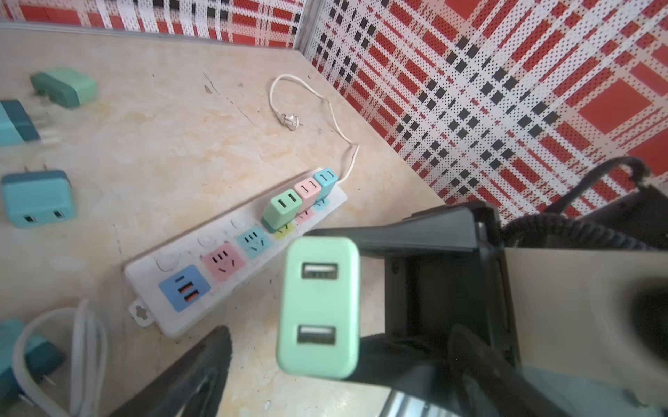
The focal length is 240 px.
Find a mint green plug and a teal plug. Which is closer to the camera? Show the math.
Mint green plug: at (284, 206), depth ≈ 29.2 cm
Teal plug: at (318, 322), depth ≈ 7.3 cm
Depths: 7.3 < 29.2
Closer to the camera: teal plug
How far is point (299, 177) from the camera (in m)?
0.44
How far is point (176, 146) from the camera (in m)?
0.35
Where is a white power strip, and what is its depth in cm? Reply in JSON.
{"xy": [228, 248], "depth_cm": 27.6}
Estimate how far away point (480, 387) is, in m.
0.07
